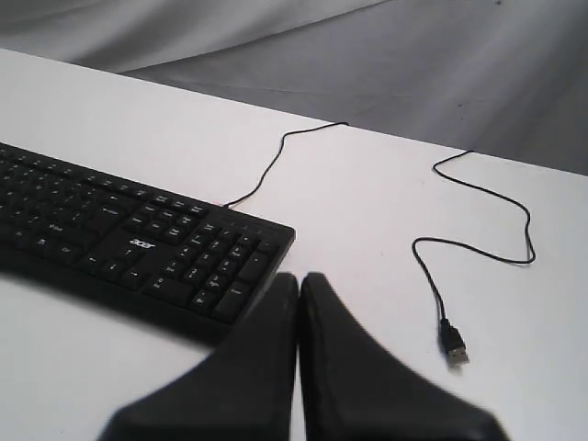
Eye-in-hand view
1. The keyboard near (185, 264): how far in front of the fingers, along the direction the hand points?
About 23 cm.
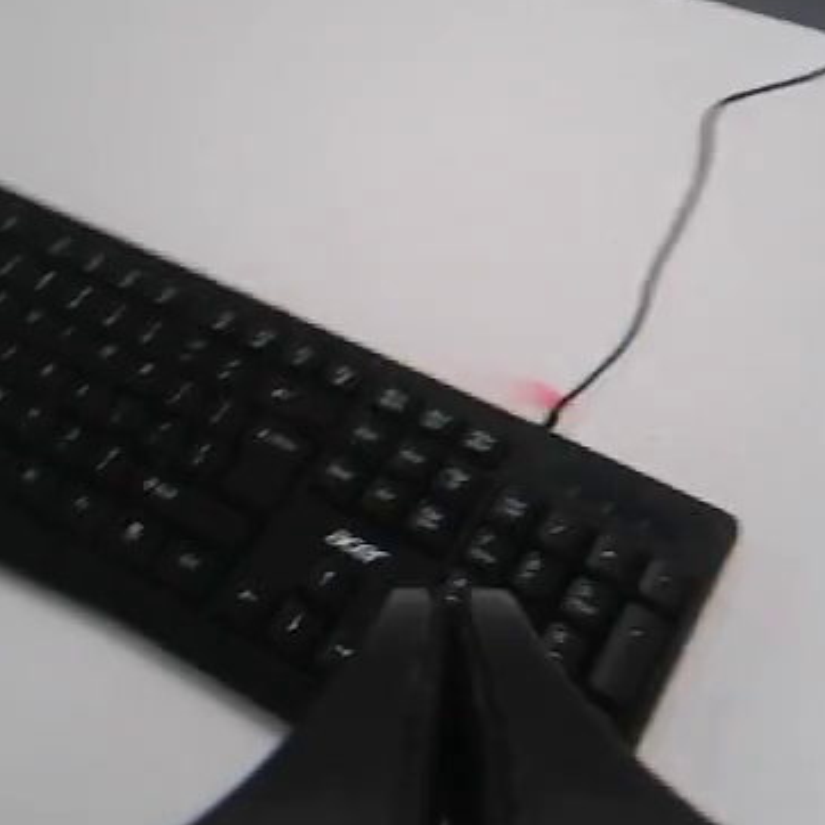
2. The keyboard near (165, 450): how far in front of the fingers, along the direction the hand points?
About 29 cm.
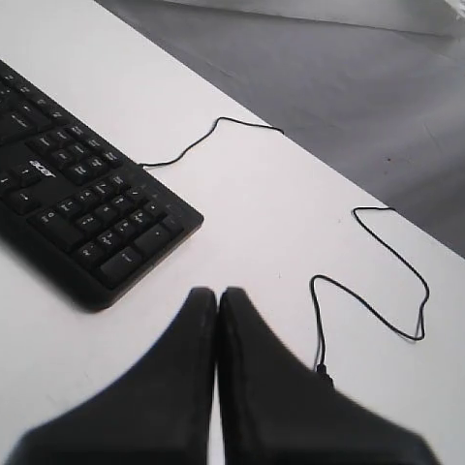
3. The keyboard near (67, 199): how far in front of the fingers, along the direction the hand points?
About 23 cm.
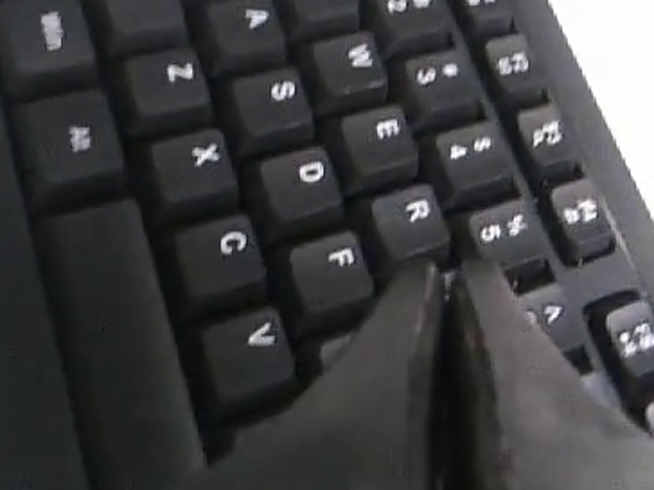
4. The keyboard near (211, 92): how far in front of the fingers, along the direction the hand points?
About 8 cm.
